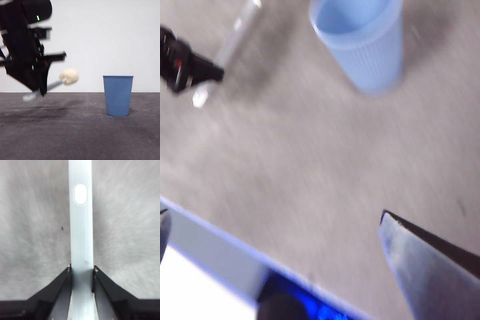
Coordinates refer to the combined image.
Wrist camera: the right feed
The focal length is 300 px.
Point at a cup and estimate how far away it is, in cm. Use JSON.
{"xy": [363, 42], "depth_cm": 25.9}
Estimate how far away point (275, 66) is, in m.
0.45
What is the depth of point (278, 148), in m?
0.40
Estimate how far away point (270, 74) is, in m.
0.45
